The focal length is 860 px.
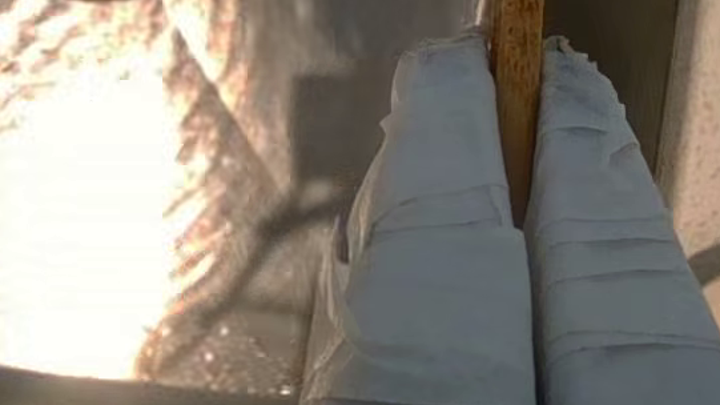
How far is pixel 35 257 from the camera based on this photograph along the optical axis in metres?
0.475

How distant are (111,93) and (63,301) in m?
0.115

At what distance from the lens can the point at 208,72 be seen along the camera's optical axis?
0.493m

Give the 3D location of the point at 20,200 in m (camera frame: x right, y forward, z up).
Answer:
(-0.180, 0.474, 0.003)

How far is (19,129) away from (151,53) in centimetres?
8.1

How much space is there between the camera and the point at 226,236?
48.8 cm

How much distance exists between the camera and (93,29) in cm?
48.5

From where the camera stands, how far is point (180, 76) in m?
0.490

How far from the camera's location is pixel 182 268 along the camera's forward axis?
486 mm

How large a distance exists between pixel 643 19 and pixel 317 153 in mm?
217

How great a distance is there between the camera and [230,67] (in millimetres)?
495

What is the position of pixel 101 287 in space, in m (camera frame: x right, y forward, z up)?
(-0.138, 0.480, -0.044)

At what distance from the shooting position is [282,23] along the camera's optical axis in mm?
503

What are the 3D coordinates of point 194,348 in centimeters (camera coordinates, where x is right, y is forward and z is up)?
(-8.9, 48.7, -7.8)

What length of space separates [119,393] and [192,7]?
215mm

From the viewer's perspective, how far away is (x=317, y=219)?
50.0cm
